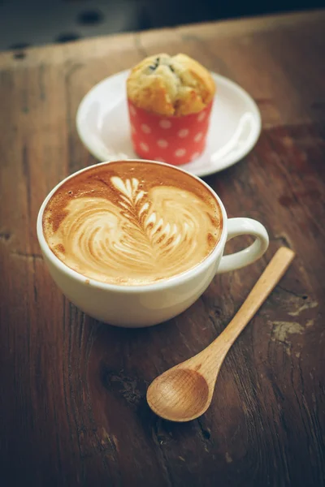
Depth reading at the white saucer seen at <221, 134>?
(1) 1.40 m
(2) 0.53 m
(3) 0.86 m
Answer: 2
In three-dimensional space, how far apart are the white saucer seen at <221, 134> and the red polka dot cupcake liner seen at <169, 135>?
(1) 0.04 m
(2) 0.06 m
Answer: 2
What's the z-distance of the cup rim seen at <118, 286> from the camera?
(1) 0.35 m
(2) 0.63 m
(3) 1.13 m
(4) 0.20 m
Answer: 1
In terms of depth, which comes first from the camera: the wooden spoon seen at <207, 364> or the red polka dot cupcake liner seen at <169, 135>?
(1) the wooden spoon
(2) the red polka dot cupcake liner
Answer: 1
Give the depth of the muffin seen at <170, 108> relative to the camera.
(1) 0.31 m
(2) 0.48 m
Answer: 2
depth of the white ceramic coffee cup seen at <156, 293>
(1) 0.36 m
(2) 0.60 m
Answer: 1
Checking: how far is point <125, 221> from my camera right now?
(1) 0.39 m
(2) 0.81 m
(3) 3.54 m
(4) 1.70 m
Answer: 1
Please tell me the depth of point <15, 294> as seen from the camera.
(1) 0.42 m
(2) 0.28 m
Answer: 1
